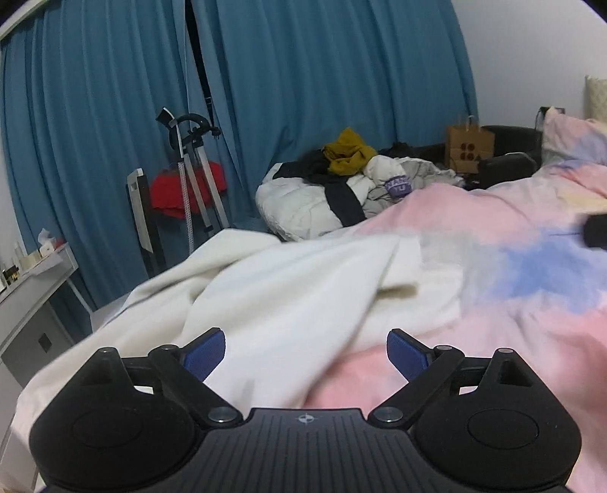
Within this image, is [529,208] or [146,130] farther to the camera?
[146,130]

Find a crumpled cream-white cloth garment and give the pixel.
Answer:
[288, 289]

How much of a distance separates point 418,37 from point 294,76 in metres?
0.940

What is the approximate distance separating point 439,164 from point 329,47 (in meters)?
0.990

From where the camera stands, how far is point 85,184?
1.171m

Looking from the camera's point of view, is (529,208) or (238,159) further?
(238,159)

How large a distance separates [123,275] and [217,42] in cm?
147.3

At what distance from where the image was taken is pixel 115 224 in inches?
52.63

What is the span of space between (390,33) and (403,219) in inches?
61.09

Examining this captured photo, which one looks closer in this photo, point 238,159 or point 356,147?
point 356,147

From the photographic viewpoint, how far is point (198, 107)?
1.282 metres

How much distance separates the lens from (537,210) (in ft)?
1.808

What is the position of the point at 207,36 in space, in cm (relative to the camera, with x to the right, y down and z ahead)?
(-54.3, -124.3, 110.1)

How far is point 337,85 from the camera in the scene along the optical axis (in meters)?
1.416

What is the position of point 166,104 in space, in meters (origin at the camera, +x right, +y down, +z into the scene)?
(-0.757, -0.854, 1.208)

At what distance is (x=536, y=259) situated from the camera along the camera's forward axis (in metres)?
0.414

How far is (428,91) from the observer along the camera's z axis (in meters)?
1.498

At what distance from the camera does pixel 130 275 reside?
4.819ft
